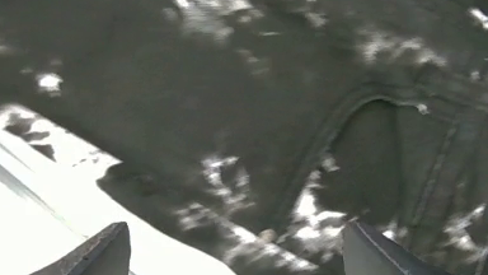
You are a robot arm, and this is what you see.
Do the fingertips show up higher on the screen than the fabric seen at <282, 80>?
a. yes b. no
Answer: b.
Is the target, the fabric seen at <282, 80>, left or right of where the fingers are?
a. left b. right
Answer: b.
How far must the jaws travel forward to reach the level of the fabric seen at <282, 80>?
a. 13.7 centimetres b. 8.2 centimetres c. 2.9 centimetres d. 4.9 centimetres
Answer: a.
